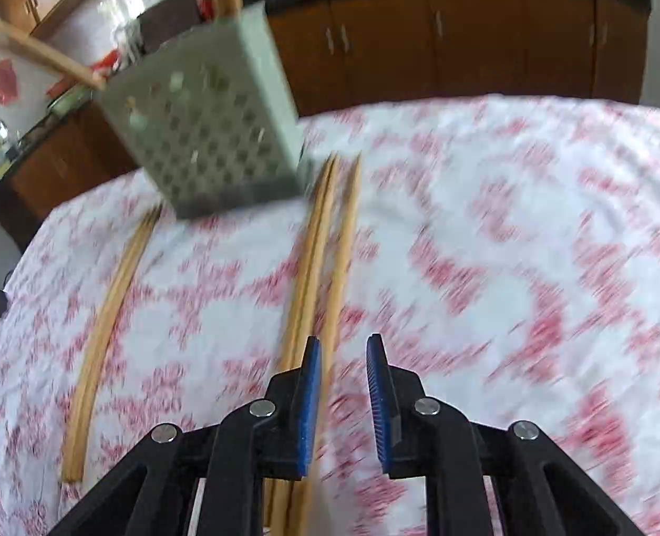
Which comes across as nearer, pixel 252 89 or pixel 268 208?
pixel 252 89

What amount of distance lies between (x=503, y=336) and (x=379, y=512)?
9.7cm

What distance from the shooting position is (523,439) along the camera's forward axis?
0.060m

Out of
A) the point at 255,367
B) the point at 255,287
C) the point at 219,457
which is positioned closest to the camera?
the point at 219,457

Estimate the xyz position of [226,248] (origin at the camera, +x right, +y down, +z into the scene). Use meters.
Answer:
(-0.075, -0.014, 0.227)

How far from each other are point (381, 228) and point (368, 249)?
0.019 meters

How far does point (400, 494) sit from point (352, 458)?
0.085 feet

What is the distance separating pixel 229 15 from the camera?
13.4cm

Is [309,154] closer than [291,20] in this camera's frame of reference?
Yes

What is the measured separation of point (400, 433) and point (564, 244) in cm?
15.9

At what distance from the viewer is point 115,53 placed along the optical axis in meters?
1.430

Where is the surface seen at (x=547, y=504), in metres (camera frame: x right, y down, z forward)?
(0.042, 0.047, 0.040)

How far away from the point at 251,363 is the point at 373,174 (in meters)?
0.162

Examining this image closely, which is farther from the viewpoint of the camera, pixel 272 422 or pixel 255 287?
pixel 255 287

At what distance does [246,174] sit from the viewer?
9.07 inches

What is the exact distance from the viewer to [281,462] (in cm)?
6.5

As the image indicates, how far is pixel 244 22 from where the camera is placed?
141 mm

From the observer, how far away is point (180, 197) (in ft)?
0.822

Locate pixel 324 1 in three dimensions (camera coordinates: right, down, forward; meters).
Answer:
(-0.035, -1.005, 0.924)

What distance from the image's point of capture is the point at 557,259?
152mm

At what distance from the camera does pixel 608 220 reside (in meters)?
0.157

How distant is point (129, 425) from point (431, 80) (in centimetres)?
142.5

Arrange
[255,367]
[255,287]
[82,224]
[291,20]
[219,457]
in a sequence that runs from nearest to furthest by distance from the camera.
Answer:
1. [219,457]
2. [255,367]
3. [255,287]
4. [82,224]
5. [291,20]
